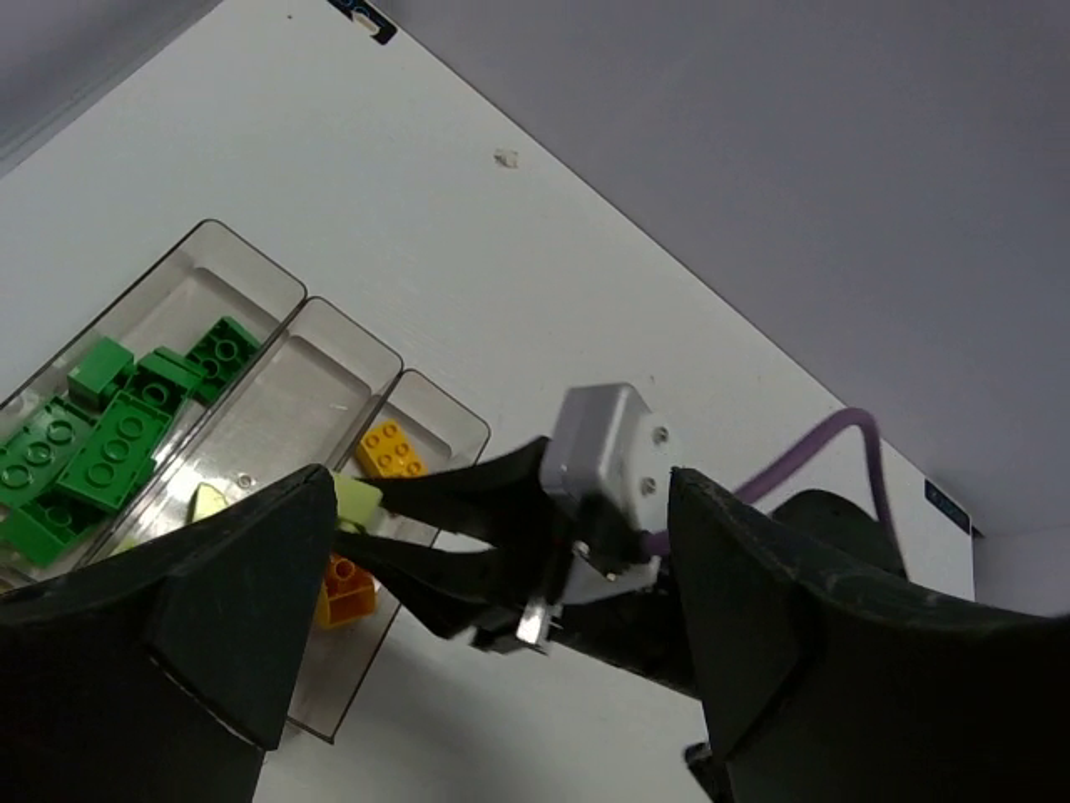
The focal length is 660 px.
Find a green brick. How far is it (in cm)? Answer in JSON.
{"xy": [109, 467], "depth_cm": 35.2}
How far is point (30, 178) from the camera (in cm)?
42.3
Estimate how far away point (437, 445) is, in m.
0.516
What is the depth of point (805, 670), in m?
0.077
